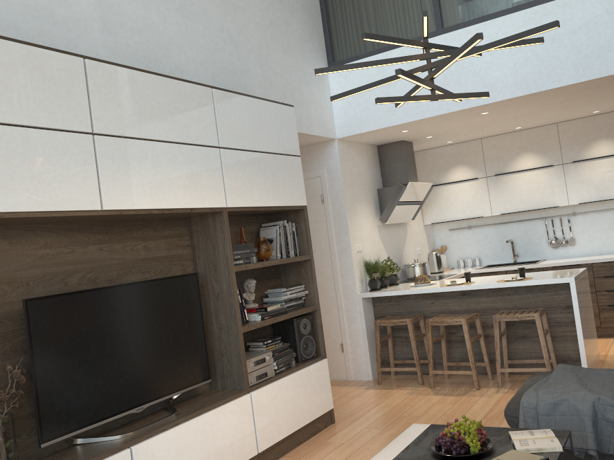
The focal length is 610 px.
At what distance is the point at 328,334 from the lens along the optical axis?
20.5ft

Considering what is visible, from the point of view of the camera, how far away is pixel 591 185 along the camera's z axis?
6831 mm

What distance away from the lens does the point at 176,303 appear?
145 inches

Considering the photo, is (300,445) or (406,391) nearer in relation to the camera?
(300,445)

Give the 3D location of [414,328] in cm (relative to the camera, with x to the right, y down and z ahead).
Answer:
(104, 96, 600)

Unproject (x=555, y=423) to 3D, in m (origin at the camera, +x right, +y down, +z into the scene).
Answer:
(1.30, 1.02, 3.25)

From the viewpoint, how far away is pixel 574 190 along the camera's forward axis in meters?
6.92

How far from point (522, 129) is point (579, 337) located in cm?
293

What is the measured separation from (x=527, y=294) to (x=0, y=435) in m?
4.30

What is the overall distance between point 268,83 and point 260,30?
45cm

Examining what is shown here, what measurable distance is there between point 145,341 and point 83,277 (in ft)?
1.63

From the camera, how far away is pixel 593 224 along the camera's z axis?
7.13 meters

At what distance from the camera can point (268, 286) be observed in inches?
188

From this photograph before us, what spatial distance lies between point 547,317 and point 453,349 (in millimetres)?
913

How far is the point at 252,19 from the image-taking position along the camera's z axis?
16.6ft

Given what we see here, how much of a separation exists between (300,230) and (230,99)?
3.99 feet

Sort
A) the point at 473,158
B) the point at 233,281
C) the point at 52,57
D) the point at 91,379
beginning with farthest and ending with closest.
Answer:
the point at 473,158 → the point at 233,281 → the point at 91,379 → the point at 52,57

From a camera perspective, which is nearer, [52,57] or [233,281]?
[52,57]

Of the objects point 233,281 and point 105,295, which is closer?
point 105,295

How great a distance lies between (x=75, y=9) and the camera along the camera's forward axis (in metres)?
3.50

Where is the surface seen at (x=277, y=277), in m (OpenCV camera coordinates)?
(-0.23, 0.38, 4.89)

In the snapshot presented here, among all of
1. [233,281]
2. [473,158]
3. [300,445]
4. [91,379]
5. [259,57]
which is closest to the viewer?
[91,379]

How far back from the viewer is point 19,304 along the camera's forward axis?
2971 millimetres
